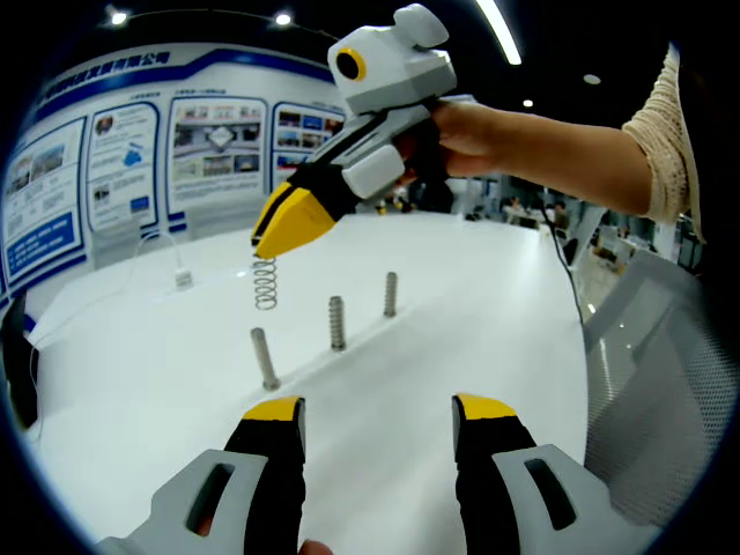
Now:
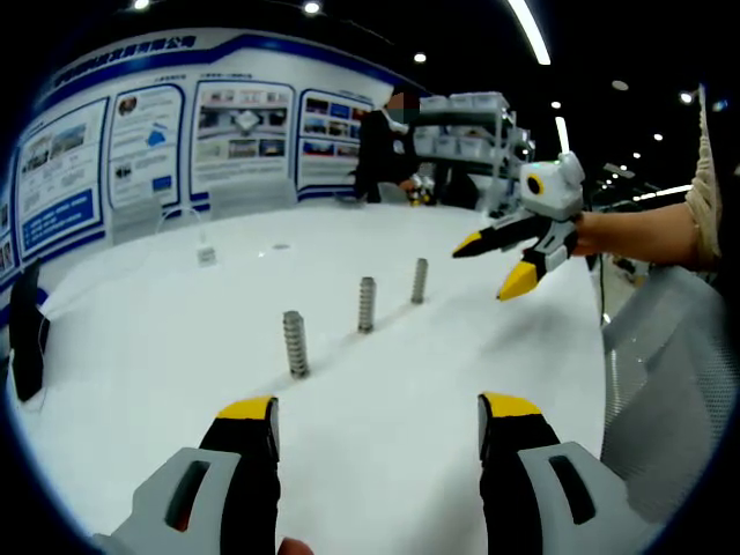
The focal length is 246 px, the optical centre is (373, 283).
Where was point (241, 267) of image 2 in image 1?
[217, 289]
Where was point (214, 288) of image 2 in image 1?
[192, 311]
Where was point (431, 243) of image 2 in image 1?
[403, 252]
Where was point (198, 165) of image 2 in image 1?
[174, 184]
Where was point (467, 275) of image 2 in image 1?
[441, 283]
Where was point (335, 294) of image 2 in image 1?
[309, 311]
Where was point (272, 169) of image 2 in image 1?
[247, 185]
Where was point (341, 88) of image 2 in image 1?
[314, 99]
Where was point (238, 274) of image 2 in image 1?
[215, 296]
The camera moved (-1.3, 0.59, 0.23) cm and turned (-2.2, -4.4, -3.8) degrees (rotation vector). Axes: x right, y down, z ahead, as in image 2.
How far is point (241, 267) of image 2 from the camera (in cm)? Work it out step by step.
Match in image 1: (217, 289)
Lens distortion: too large to triangulate
Estimated depth ~ 38.5 cm
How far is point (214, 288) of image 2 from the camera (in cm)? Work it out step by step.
Match in image 1: (192, 311)
Lens distortion: too large to triangulate
Estimated depth ~ 30.9 cm
